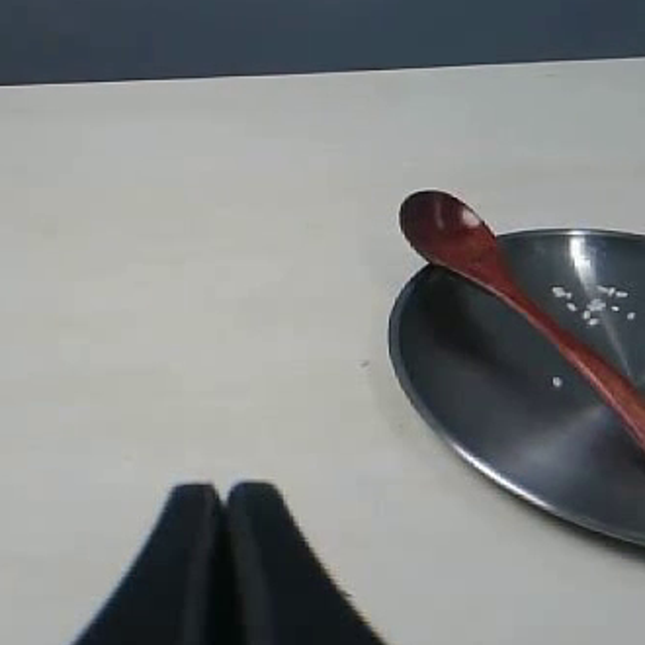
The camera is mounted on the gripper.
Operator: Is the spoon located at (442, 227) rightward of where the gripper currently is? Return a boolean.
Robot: true
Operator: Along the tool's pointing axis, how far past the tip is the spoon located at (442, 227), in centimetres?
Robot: approximately 32.8 cm
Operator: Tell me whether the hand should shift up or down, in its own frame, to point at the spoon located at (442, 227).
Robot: down
